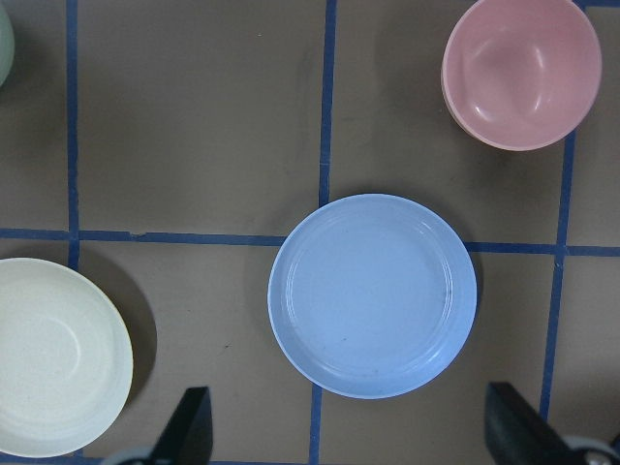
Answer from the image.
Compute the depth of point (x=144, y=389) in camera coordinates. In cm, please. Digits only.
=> 46
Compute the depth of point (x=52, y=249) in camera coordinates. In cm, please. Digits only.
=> 45
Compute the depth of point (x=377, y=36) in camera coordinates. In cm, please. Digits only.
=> 43
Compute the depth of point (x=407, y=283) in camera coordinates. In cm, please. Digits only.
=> 45
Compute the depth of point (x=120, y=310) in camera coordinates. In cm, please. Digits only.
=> 45
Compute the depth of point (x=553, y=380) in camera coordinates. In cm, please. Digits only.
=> 47
